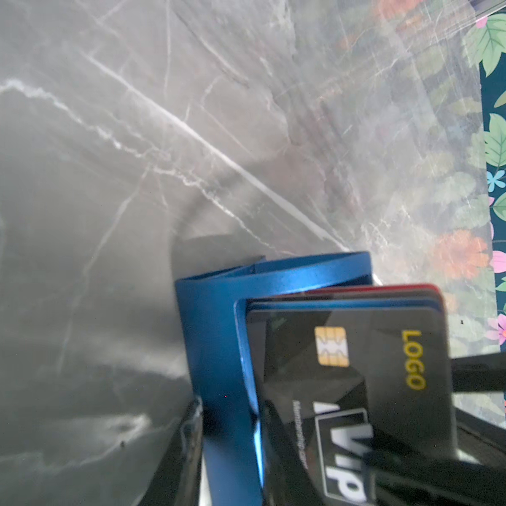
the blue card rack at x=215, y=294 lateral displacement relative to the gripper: 0.6 centimetres to the left
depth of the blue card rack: 8.3 centimetres
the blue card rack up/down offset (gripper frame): 4.1 centimetres up
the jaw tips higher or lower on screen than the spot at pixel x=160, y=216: lower
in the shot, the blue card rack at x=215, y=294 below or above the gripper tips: above
